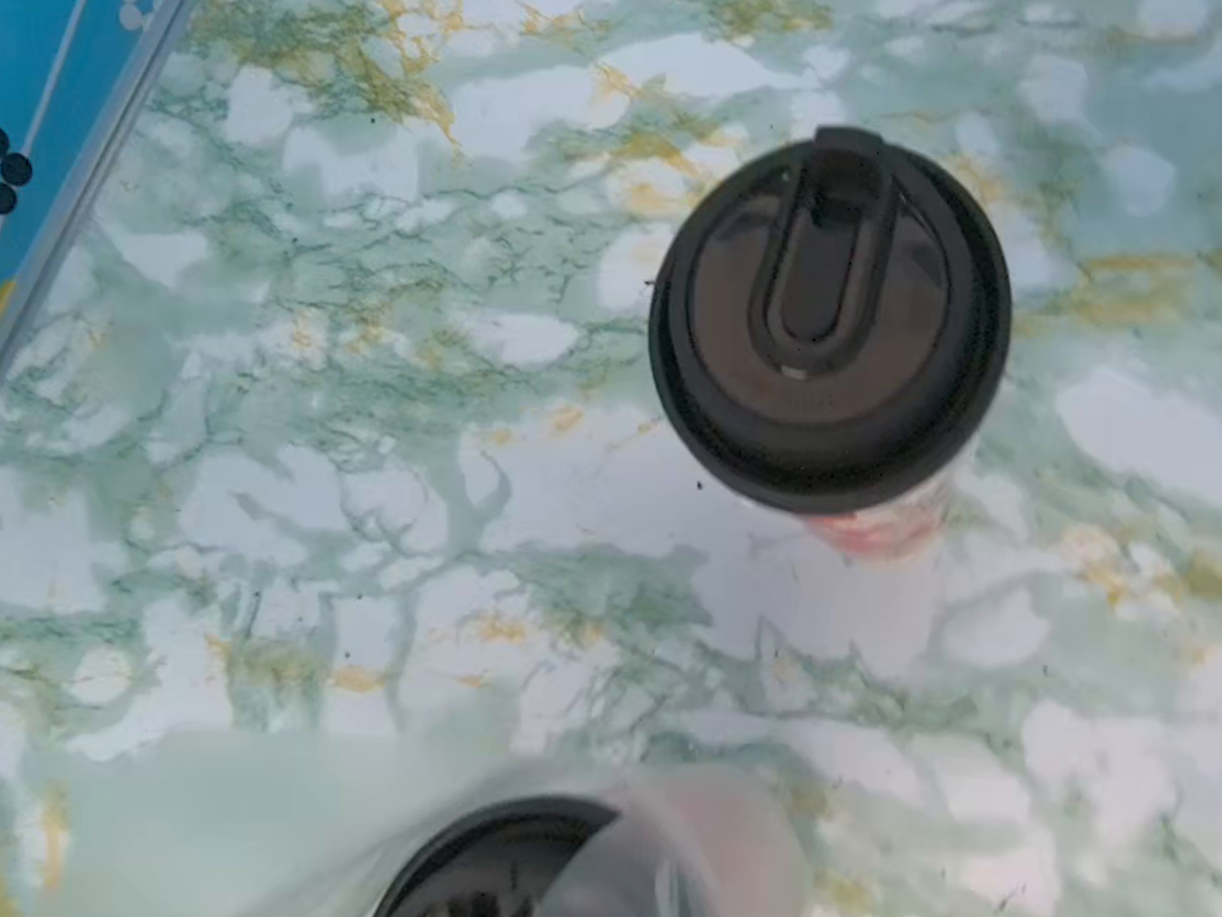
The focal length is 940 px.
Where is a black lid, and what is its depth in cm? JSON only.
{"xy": [835, 273], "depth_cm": 21.6}
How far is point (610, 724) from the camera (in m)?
0.39
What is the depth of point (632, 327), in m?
0.42
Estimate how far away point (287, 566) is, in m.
0.43
